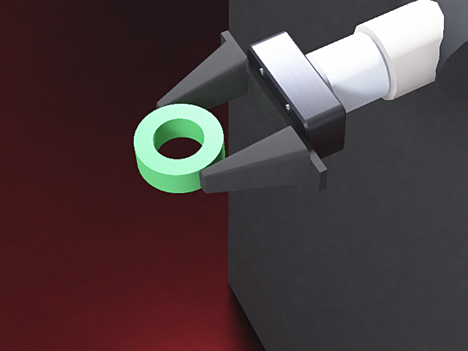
> What's the roll of tape @ (171, 128)'s width? Reply in plain English.
About 2.1 inches.
> Need depth of the roll of tape @ (171, 128) from the camera. Reply in plain English.
29.6 inches from the camera.
